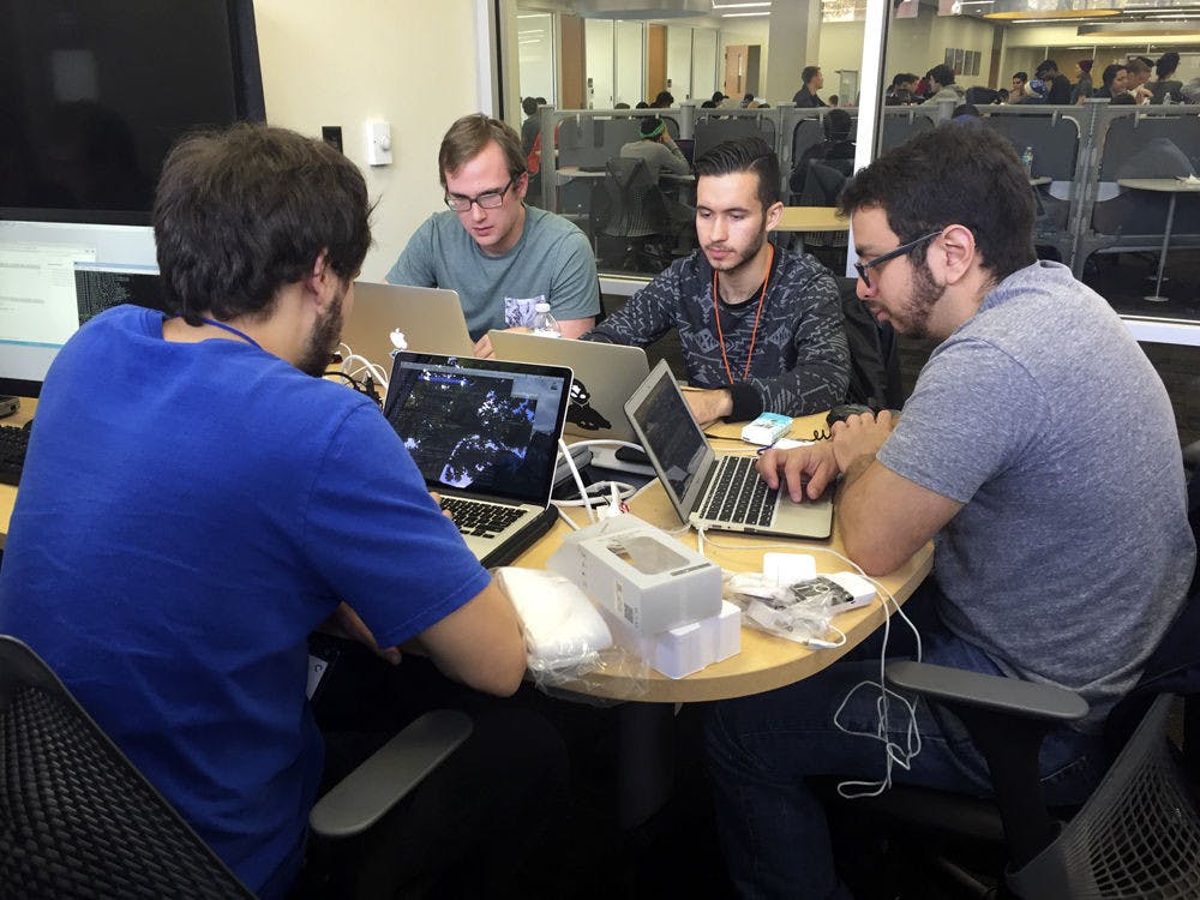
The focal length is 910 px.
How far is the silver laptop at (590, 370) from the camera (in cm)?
164.6
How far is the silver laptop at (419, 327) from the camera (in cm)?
195.5
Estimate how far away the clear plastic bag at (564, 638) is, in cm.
106.2
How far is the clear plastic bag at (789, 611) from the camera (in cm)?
113.8
